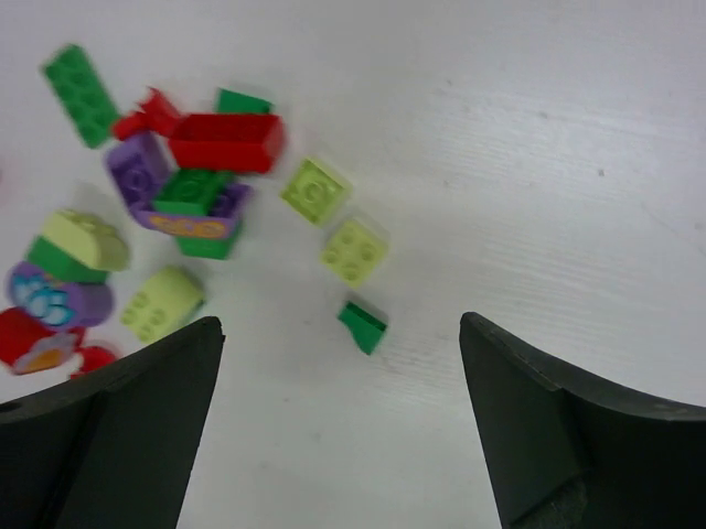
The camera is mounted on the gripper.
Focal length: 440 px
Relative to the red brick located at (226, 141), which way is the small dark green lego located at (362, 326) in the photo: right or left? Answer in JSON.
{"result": "right"}
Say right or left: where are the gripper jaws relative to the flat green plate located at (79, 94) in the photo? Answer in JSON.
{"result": "right"}
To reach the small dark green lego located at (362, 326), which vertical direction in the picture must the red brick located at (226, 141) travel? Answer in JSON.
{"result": "down"}
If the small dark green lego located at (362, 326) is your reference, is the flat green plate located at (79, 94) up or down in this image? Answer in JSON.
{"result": "up"}
